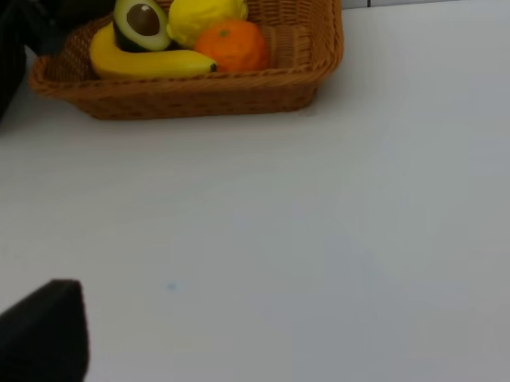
From where the picture was taken, the tan basket at (191, 92) is about 50.4 centimeters away.
In the photo, the tan basket at (191, 92) is found to the left of the gripper.
